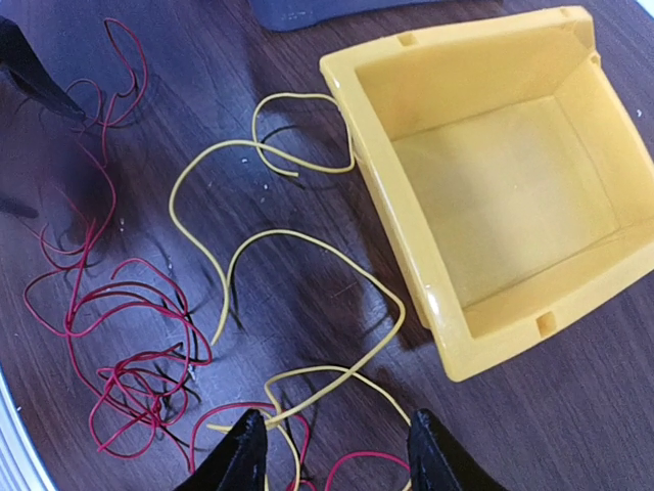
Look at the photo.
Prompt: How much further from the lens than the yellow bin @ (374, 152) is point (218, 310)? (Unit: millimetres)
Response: Roughly 74mm.

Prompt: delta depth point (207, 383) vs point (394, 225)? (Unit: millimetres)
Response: 70mm.

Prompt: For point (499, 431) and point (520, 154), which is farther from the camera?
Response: Point (520, 154) lies farther out.

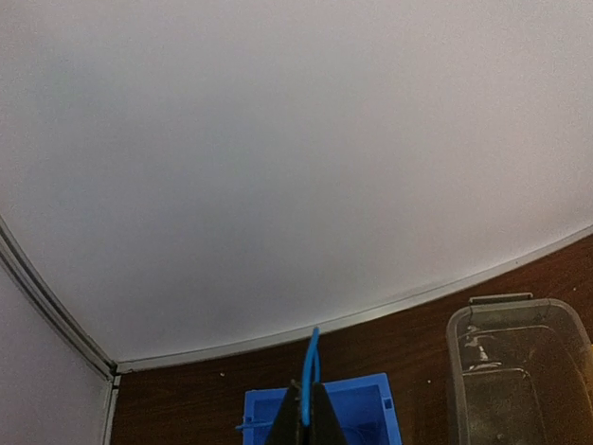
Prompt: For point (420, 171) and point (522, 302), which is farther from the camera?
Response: Point (420, 171) lies farther out.

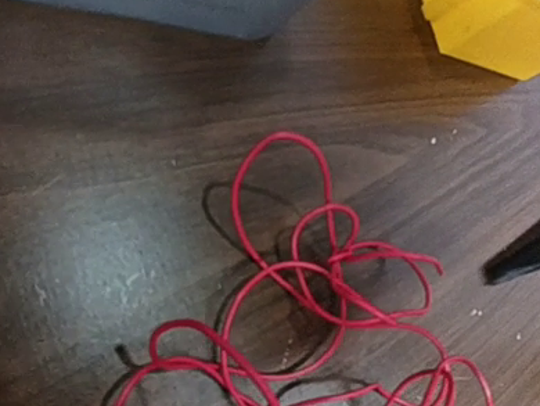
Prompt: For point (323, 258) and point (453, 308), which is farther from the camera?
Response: Point (453, 308) lies farther out.

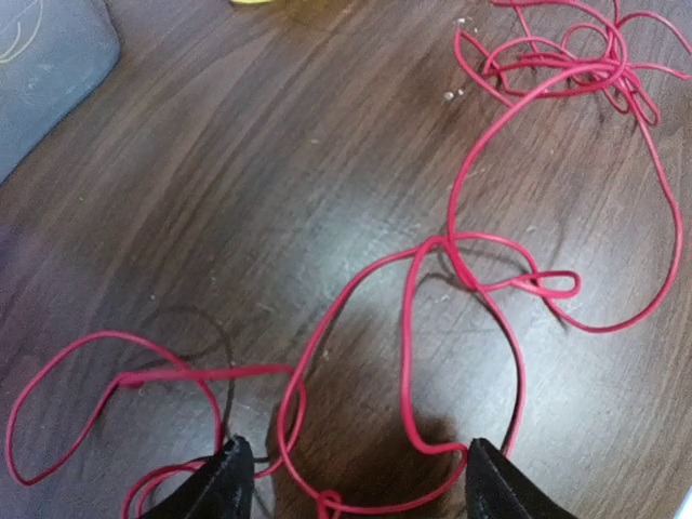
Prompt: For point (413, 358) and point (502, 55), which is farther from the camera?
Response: Point (502, 55) lies farther out.

